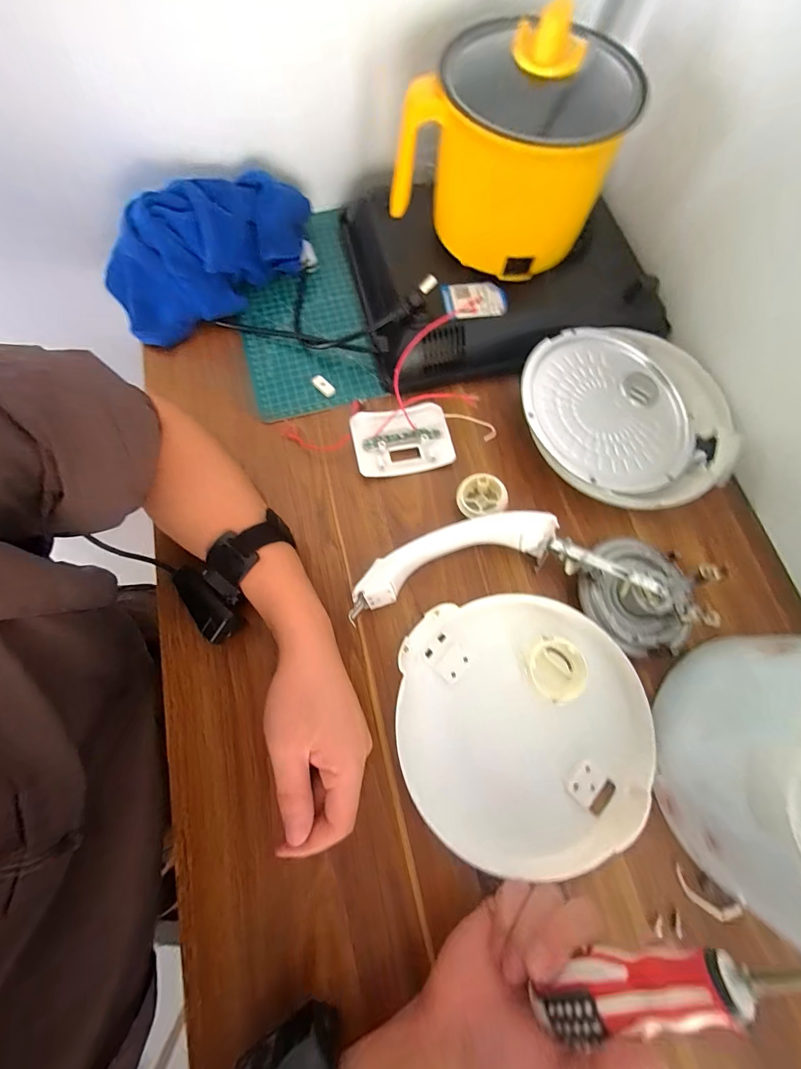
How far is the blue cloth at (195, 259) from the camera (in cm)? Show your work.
Opposite edges: (105, 267), (302, 267)
Actual size parallel to the image plane ≈ 22.0 cm
Size in the image = 302 − 105 = 197 px
Focal length ≈ 390 px
Depth = focal length × actual size / size in the image = 390 × 22.0 / 197 = 43.6 cm
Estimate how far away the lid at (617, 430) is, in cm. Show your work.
Opposite edges: (525, 419), (733, 419)
Actual size parallel to the image plane ≈ 21.0 cm
Size in the image = 733 − 525 = 208 px
Depth = focal length × actual size / size in the image = 390 × 21.0 / 208 = 39.4 cm
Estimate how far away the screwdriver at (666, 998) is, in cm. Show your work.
Opposite edges: (530, 1003), (800, 971)
Actual size parallel to the image plane ≈ 13.2 cm
Size in the image = √((800 − 530)² + (1003 − 971)²) = 272 px
Depth = focal length × actual size / size in the image = 390 × 13.2 / 272 = 18.9 cm
